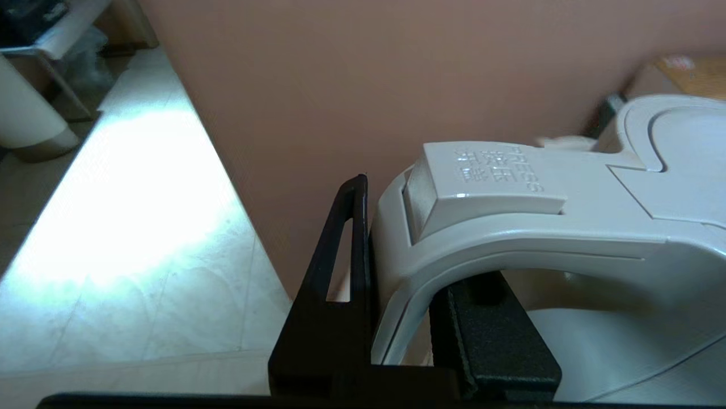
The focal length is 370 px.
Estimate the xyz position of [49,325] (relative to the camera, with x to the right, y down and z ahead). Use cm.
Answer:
(-105.9, 38.6, 123.0)

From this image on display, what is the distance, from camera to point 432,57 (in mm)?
449

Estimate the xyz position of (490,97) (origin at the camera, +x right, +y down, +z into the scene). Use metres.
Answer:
(0.166, -0.150, 0.499)

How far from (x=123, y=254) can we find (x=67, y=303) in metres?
0.229

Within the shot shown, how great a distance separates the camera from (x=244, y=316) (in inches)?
47.91

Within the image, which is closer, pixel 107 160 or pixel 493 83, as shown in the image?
pixel 493 83

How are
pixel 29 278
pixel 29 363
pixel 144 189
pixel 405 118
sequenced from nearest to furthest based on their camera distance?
1. pixel 405 118
2. pixel 29 363
3. pixel 29 278
4. pixel 144 189

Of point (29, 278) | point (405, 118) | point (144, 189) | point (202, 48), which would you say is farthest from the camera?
point (144, 189)

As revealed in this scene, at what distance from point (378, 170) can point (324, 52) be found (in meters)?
0.212

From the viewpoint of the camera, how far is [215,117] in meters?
0.515

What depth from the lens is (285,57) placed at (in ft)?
1.461

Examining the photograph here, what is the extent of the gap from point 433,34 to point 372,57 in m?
0.075

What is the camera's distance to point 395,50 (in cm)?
44.1

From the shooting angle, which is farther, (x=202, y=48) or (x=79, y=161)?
(x=79, y=161)

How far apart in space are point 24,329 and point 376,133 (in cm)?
143.3

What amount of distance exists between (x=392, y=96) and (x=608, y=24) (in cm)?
25.9

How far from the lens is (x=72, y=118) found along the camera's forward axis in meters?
1.907

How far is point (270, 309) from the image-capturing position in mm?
1228

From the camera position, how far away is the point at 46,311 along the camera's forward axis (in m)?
1.263

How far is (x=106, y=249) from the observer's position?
4.624 feet

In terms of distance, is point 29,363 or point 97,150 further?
point 97,150

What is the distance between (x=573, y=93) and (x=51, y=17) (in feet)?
7.618

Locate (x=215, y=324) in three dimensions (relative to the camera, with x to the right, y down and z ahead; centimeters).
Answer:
(-49.2, 37.0, 120.4)
